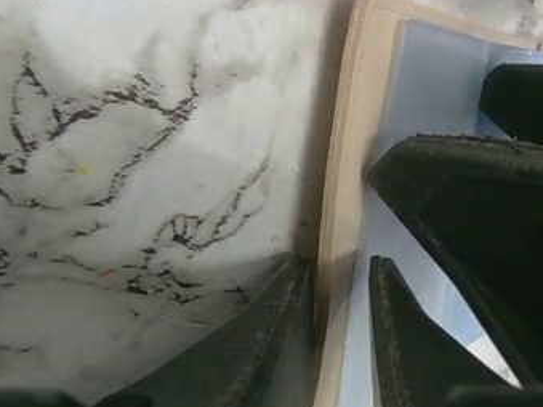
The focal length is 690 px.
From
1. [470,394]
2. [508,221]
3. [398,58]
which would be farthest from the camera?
[398,58]

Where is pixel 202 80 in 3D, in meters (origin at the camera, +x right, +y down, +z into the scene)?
(-0.011, -0.020, 0.117)

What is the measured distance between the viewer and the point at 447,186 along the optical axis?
128 mm

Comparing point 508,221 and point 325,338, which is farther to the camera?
point 325,338

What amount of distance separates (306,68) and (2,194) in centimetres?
6.2

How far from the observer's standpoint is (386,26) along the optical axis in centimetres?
14.8

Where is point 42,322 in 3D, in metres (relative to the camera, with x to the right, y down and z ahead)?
(-0.033, 0.018, 0.109)

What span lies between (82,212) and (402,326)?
50mm

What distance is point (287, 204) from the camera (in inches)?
5.68

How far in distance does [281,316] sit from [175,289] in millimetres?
27

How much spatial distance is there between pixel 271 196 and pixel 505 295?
0.163ft

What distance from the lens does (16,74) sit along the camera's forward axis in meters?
0.094

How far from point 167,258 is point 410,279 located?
0.088 metres

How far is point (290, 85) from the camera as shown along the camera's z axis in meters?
0.134

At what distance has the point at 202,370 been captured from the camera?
87mm

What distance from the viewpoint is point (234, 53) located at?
121mm

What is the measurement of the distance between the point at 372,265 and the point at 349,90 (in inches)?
1.44

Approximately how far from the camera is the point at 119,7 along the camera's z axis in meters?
0.102

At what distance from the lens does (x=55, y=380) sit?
11.4 centimetres

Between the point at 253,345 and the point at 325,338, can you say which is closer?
the point at 253,345

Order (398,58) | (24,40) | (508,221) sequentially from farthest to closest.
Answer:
(398,58) > (508,221) > (24,40)

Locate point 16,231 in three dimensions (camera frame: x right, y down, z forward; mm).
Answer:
(-34, 4, 102)
